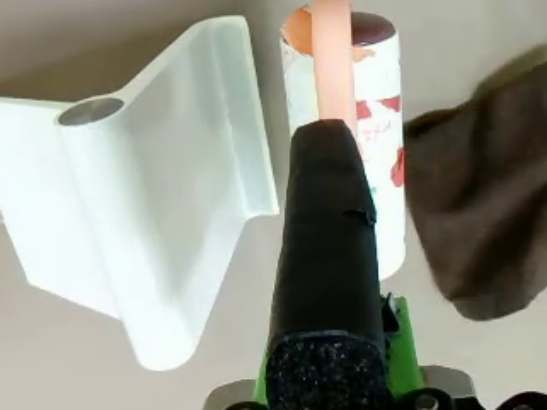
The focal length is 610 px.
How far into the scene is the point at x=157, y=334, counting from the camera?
The distance from the camera to the point at x=157, y=334 is 231 millimeters.

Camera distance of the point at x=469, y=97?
Measured from the camera, the point at x=469, y=97 is 361 millimeters away.

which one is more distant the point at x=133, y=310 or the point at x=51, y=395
Between the point at x=133, y=310 and the point at x=51, y=395, the object deeper in the scene is the point at x=51, y=395.

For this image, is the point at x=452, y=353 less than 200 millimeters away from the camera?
No

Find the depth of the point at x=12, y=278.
From the viewpoint of this photo, the point at x=12, y=278 is 298 millimeters away.

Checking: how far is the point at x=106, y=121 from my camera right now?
The range from the camera to the point at x=106, y=121 is 188 millimeters.

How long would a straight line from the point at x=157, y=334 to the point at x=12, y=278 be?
The distance from the point at x=157, y=334 to the point at x=12, y=278 is 112 millimeters.

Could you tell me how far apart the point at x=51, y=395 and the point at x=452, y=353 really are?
The Euclidean distance from the point at x=51, y=395 to the point at x=452, y=353 measures 300 millimeters.

